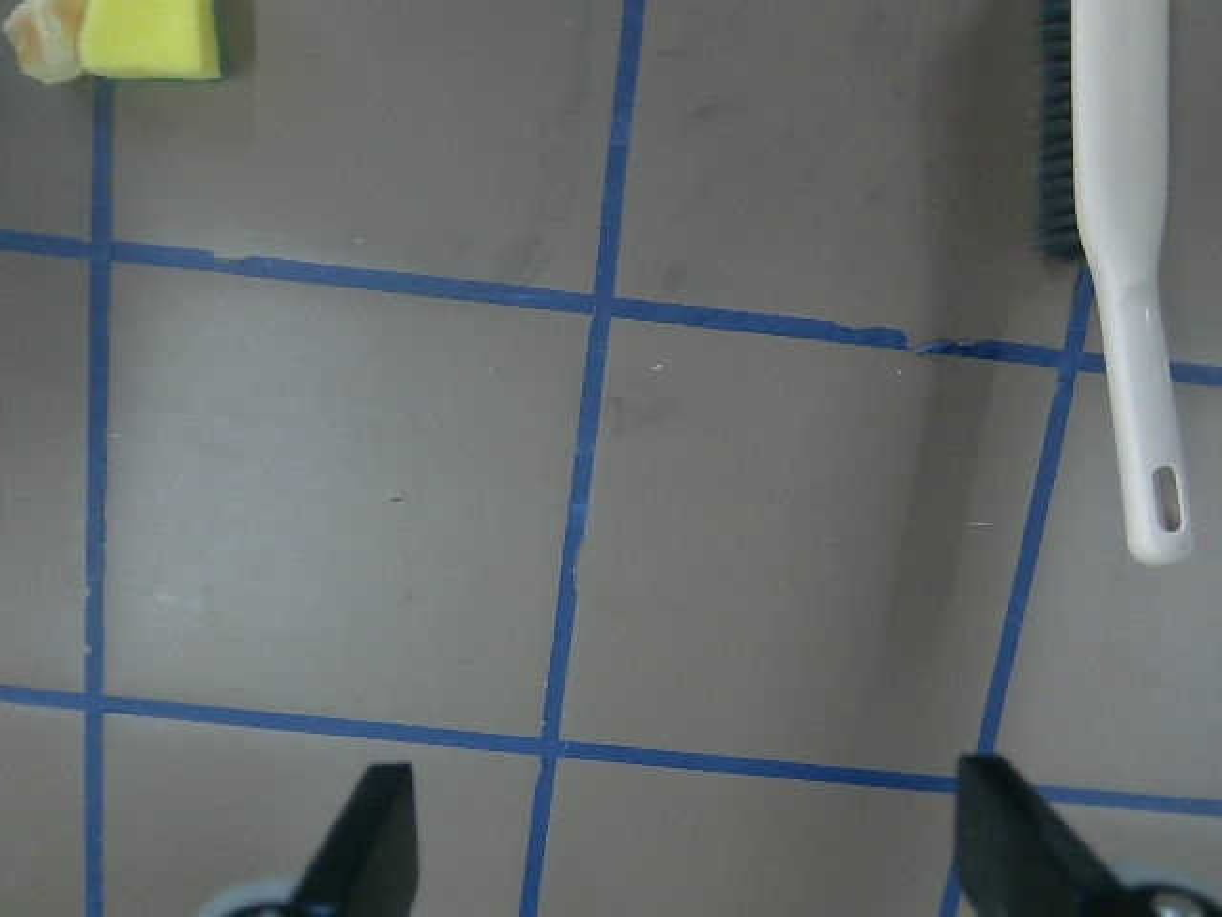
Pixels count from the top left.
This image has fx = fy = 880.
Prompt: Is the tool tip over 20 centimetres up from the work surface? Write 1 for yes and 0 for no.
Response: 1

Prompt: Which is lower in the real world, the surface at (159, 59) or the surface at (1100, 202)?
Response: The surface at (159, 59)

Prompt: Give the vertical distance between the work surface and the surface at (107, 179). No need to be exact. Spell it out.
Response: Zero centimetres

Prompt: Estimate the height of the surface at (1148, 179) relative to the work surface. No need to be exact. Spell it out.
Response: Five centimetres

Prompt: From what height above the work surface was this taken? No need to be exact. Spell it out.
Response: Forty-four centimetres

